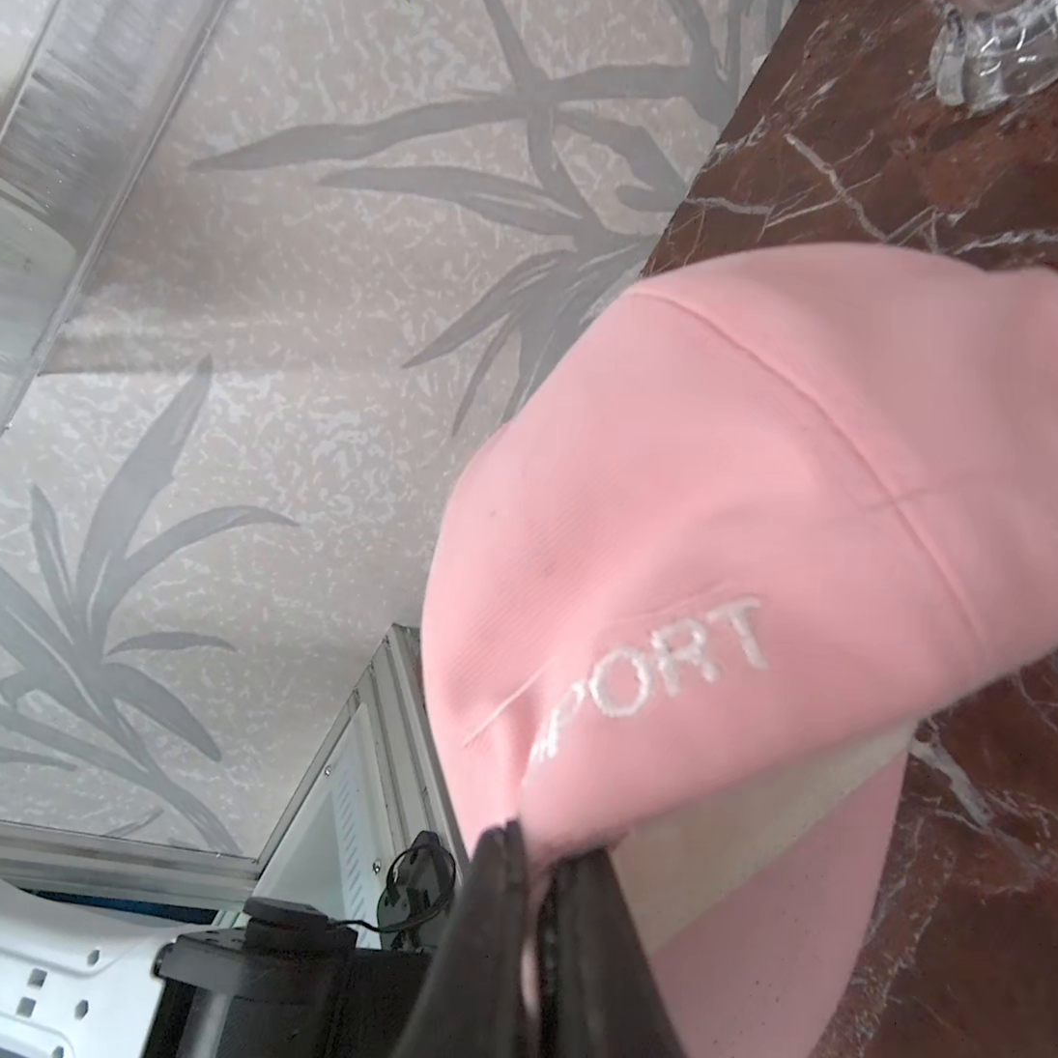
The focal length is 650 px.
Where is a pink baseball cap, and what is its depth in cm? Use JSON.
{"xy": [843, 471], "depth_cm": 9.5}
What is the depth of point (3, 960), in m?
0.30
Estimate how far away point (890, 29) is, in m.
0.39
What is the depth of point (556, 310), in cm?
57.9
